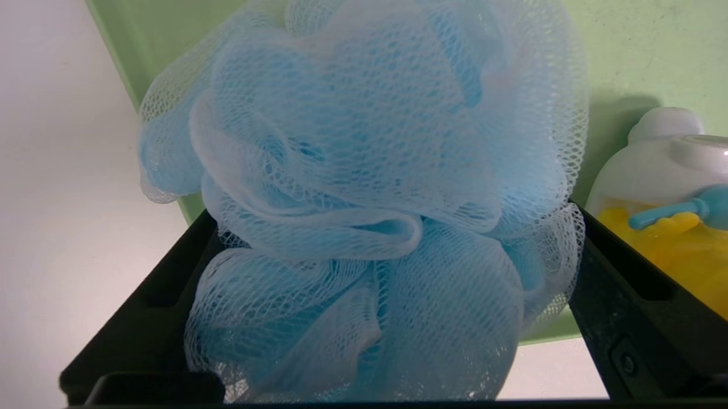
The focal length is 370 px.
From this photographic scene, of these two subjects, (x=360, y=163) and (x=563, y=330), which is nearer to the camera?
(x=360, y=163)

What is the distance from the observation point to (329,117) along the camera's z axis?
0.246ft

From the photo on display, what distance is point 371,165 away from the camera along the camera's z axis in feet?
0.252

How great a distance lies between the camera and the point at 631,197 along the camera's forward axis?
13.4 cm

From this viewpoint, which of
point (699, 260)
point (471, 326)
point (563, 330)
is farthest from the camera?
point (563, 330)

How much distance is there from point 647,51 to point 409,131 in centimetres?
13.1

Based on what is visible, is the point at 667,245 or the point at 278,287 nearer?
the point at 278,287

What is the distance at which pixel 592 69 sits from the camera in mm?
146

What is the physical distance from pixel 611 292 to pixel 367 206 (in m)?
0.058

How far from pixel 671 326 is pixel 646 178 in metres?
0.080

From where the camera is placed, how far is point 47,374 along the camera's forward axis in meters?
0.232

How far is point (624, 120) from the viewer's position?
0.500 ft

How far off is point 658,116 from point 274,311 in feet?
0.508

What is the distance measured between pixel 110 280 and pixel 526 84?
225 millimetres

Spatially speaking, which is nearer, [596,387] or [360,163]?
[360,163]

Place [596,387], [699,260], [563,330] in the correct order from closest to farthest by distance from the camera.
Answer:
[699,260], [563,330], [596,387]

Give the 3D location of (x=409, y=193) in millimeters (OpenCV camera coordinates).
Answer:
(10, -3, 78)

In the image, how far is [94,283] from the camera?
0.664 ft

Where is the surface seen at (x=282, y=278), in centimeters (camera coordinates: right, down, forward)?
(-1.7, 1.5, 7.7)

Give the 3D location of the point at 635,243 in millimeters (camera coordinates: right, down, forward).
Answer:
(93, 13, 124)

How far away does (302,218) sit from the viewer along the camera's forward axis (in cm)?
7.7

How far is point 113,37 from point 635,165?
0.700ft

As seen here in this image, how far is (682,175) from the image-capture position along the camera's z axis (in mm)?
120
